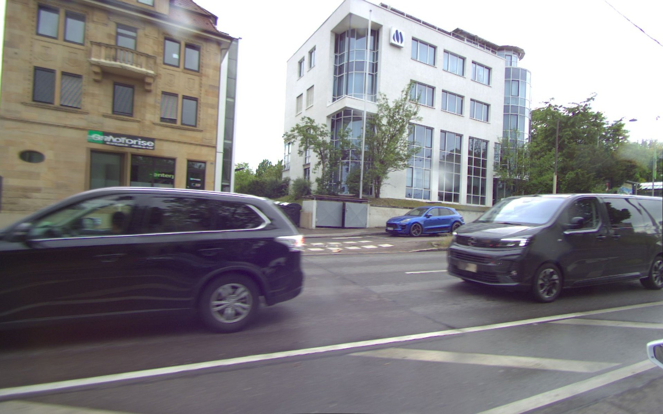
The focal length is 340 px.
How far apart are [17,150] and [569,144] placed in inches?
1801

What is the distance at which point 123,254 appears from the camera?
3.58m

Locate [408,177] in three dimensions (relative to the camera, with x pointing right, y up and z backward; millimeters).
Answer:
(6182, 2568, -28226)

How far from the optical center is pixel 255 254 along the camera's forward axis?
159 inches

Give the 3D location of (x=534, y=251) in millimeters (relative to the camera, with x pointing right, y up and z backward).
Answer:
(3304, -670, -5605)

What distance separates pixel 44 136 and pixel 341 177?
17021 mm

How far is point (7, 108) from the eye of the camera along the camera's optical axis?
53.9 ft

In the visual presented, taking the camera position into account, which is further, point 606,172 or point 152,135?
point 606,172

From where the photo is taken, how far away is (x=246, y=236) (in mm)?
4085

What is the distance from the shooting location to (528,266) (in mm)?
5587

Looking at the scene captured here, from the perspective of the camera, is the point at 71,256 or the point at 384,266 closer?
the point at 71,256

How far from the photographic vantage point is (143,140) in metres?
18.5

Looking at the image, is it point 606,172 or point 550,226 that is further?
point 606,172

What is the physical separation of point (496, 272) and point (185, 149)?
19113 mm

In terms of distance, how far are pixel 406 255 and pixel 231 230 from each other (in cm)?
706

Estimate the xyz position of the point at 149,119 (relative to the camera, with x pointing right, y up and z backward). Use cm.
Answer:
(-1050, 493, -1936)

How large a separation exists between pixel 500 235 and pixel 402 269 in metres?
2.62

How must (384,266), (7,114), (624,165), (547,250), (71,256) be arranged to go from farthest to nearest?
(624,165)
(7,114)
(384,266)
(547,250)
(71,256)

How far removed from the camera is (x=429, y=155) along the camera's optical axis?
2911 centimetres

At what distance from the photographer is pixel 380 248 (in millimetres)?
11414

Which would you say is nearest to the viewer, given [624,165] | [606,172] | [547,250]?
[547,250]

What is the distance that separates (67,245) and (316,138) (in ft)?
69.1

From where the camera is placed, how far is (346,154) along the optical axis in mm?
24817
